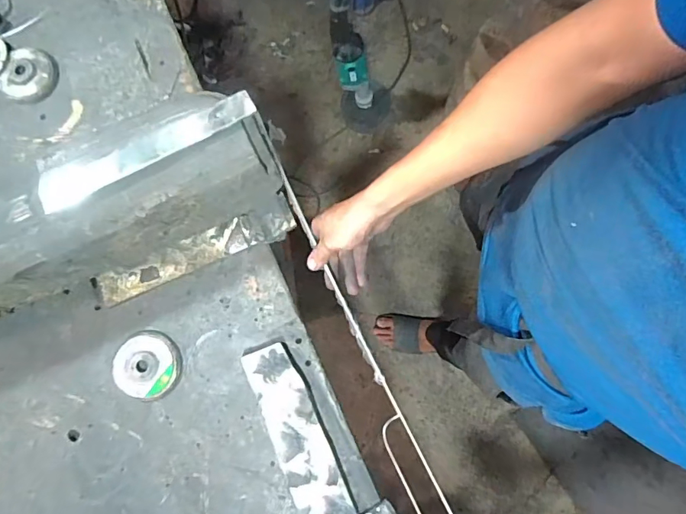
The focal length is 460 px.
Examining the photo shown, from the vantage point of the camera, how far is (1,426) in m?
0.588

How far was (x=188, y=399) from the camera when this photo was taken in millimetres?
583

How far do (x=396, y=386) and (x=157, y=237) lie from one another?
1047 mm

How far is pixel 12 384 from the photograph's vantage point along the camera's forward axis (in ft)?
1.947

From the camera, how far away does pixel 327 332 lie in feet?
4.715

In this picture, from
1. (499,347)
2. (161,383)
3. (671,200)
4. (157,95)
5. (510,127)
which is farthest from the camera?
(157,95)

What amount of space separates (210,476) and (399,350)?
3.035 feet

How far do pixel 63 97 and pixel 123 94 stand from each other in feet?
0.267

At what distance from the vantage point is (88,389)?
59.2 centimetres

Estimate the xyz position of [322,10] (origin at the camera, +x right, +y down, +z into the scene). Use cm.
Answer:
(-7.3, -89.6, 170.9)

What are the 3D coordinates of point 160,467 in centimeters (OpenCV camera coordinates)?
(-22.9, 26.4, 57.2)

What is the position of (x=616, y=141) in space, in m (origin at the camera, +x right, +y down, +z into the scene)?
(0.188, -0.079, 0.313)

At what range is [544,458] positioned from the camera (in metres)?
1.397

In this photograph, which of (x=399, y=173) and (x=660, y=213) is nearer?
(x=660, y=213)

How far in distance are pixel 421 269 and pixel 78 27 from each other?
111.4cm

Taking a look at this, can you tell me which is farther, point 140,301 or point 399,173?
point 140,301

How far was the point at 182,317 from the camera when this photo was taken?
1.988ft

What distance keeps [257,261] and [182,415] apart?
0.714 feet

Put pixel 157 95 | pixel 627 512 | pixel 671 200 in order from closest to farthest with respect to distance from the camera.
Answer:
pixel 671 200
pixel 157 95
pixel 627 512

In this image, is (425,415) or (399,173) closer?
(399,173)

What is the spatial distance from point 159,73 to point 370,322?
0.968m

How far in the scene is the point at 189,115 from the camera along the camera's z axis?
49.8 centimetres

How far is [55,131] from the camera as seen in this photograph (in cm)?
66.1
